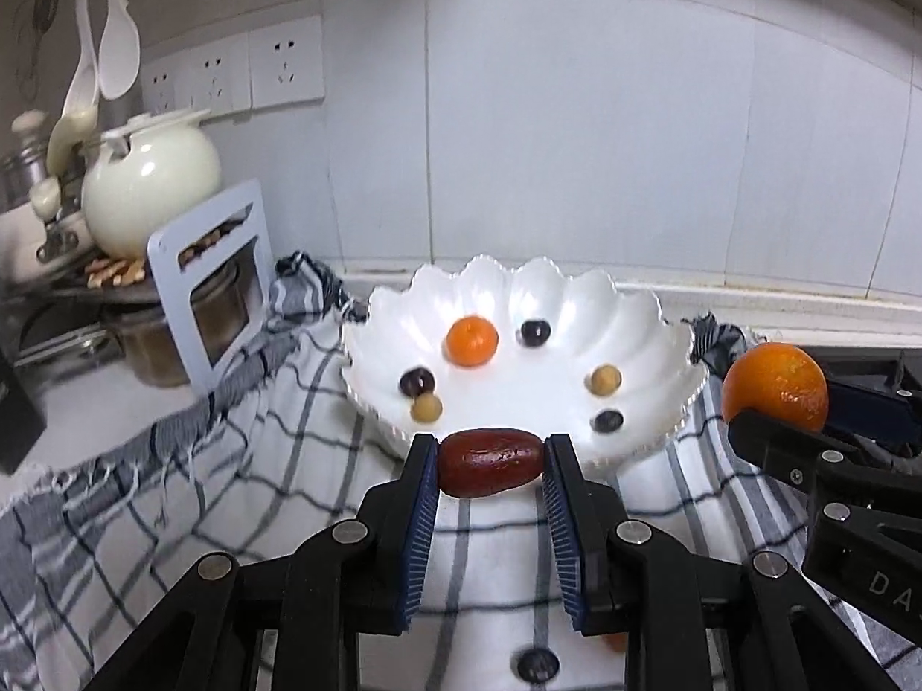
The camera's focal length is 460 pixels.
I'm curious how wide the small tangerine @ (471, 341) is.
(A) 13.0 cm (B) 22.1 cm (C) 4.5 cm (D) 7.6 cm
(C)
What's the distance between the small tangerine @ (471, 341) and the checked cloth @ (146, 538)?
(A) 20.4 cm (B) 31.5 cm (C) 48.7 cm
(B)
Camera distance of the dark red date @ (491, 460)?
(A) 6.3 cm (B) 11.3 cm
(B)
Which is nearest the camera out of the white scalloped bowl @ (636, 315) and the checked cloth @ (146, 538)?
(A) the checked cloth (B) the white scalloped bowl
(A)
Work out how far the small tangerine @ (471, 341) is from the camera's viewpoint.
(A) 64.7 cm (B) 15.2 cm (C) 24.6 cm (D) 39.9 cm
(D)
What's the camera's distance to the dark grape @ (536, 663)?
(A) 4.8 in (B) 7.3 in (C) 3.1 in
(B)
